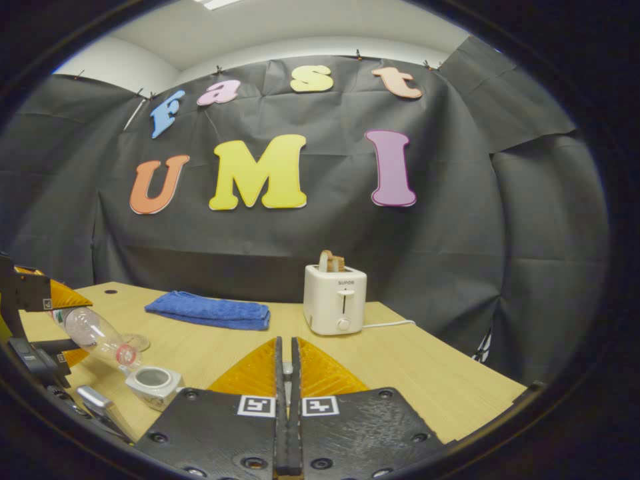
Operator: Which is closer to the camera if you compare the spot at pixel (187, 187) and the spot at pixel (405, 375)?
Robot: The spot at pixel (405, 375)
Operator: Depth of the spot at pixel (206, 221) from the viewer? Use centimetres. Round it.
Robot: 67 cm
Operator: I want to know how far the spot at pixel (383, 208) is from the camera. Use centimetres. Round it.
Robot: 65 cm
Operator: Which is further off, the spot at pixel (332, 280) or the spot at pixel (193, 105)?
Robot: The spot at pixel (193, 105)
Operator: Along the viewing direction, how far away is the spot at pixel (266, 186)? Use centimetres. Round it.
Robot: 69 cm
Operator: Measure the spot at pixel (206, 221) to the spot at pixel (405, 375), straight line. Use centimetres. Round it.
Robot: 76 cm
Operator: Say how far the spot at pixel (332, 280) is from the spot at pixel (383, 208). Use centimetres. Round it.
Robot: 34 cm
